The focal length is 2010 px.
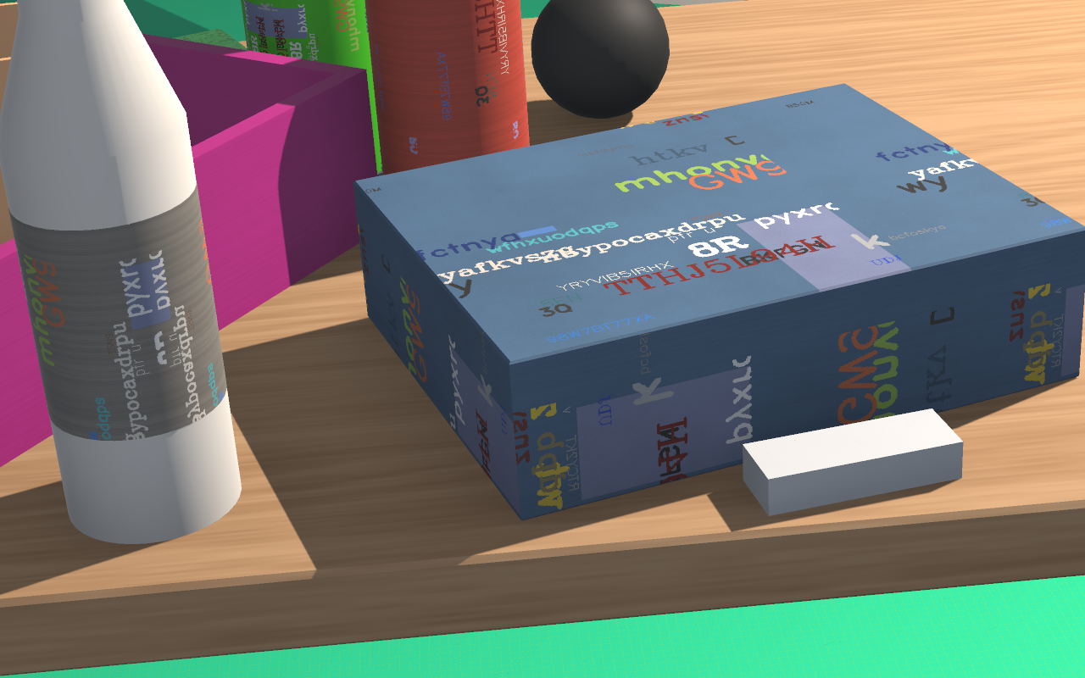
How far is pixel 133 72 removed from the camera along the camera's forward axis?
61.9cm

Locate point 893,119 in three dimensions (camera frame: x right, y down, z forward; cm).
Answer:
(14.3, -8.9, 81.8)

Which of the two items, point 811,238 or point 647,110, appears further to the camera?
point 647,110

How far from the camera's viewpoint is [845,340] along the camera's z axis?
692mm

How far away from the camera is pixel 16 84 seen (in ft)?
2.026

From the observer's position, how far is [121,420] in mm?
654

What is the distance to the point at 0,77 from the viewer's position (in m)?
0.805

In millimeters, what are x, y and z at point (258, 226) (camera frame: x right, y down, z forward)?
(-117, -46, 826)

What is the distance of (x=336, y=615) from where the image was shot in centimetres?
66.0

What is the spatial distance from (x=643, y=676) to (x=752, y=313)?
136.6 cm

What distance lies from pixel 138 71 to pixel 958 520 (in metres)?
0.301

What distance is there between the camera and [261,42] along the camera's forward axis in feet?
3.011

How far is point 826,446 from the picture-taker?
0.677 meters

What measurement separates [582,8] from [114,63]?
39.2 cm

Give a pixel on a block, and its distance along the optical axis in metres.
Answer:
(852, 461), 0.667 metres

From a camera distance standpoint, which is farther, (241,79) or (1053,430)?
(241,79)

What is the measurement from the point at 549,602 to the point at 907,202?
0.205m

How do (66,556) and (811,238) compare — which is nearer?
(66,556)
